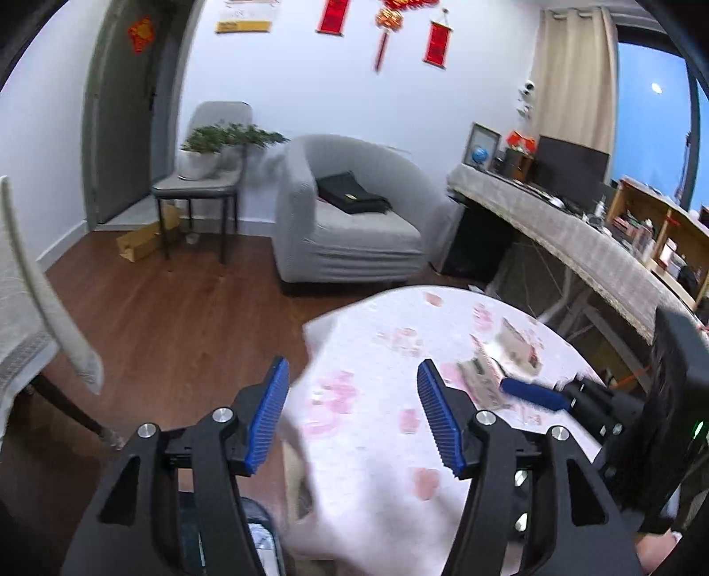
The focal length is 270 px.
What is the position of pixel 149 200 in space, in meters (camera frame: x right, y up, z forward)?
(-1.840, 0.840, 1.857)

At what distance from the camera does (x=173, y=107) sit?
1.031 metres

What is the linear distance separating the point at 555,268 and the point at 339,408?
1.559 m

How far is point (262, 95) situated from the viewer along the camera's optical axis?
1.129 m

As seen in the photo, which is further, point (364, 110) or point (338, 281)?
point (364, 110)

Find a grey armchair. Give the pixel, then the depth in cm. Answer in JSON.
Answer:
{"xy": [346, 213], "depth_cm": 114.4}

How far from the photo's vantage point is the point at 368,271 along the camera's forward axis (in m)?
1.148

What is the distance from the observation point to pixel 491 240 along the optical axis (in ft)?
5.076

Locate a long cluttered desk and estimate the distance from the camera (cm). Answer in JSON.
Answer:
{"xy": [576, 231], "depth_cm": 74.5}

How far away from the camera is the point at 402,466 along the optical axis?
0.187 meters

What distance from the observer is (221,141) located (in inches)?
36.48

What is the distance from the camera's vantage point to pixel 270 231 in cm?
160.9

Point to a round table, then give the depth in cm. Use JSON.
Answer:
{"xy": [386, 443], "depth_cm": 20.4}

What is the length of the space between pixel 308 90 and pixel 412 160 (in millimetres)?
745

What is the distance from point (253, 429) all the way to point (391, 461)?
0.163m

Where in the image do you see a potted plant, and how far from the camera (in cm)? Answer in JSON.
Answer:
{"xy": [204, 151], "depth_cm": 93.1}

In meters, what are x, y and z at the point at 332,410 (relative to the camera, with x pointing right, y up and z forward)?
(-0.017, -0.102, 0.222)

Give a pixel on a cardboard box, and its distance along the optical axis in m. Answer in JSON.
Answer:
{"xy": [142, 239], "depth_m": 1.207}

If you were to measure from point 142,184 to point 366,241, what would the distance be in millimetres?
2318

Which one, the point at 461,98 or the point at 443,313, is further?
the point at 461,98

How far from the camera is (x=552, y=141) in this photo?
3.754 feet

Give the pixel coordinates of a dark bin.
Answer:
(262, 541)
